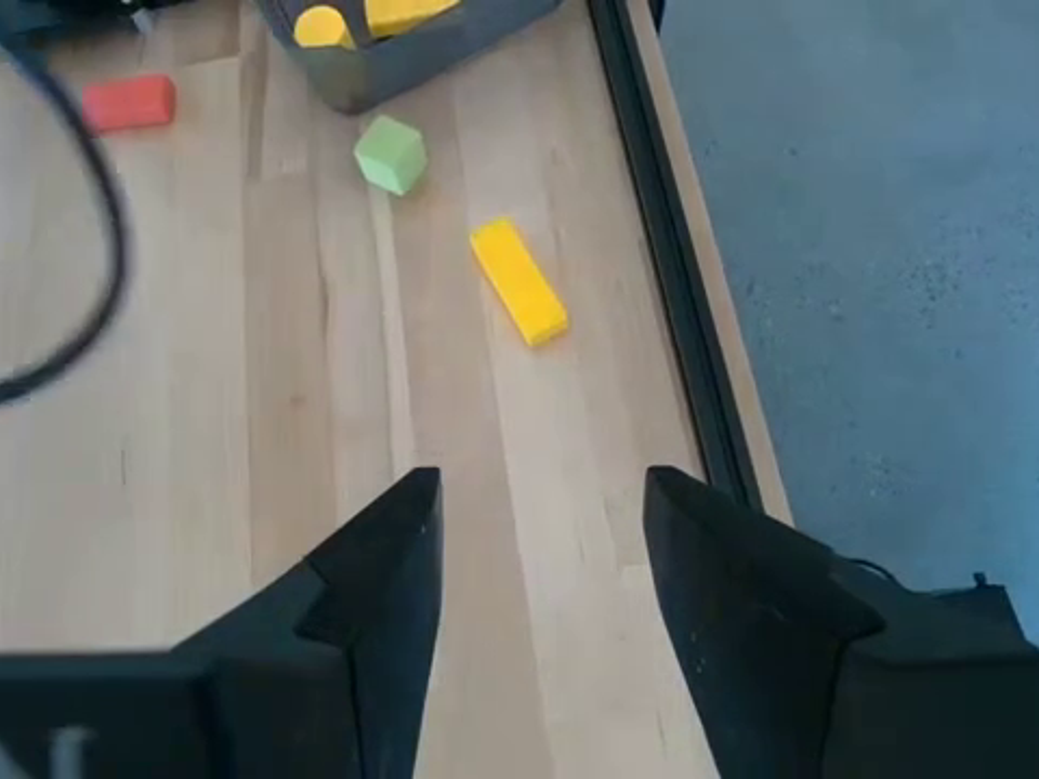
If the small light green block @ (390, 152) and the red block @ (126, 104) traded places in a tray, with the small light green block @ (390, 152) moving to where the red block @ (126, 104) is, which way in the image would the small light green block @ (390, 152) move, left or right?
left
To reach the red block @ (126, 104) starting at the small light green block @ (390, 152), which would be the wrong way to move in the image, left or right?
right
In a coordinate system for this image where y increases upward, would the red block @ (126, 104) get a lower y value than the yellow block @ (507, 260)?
no
